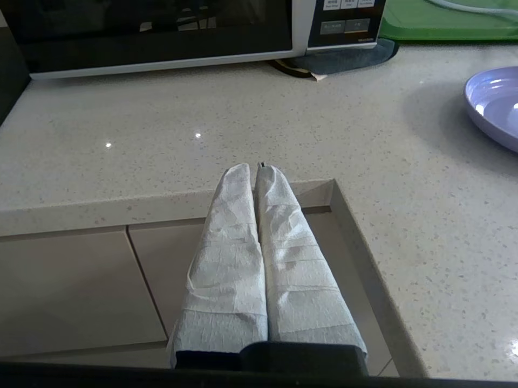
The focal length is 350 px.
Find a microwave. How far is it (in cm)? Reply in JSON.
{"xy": [80, 36], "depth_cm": 44.0}
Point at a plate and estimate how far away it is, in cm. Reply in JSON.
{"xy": [511, 93], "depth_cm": 40.5}
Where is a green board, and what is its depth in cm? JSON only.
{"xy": [418, 20], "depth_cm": 51.8}
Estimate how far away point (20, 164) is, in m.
0.390
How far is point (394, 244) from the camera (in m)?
0.279
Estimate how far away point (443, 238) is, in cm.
27.8
